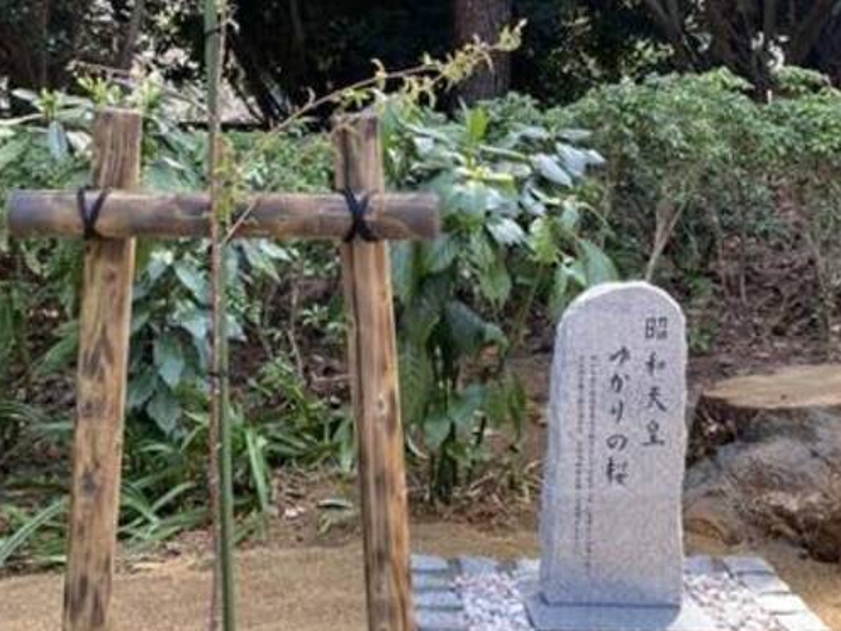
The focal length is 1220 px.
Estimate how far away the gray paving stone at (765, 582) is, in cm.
310.9
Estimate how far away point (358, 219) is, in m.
1.862
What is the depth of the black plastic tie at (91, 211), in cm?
177.6
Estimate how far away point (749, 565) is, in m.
3.216
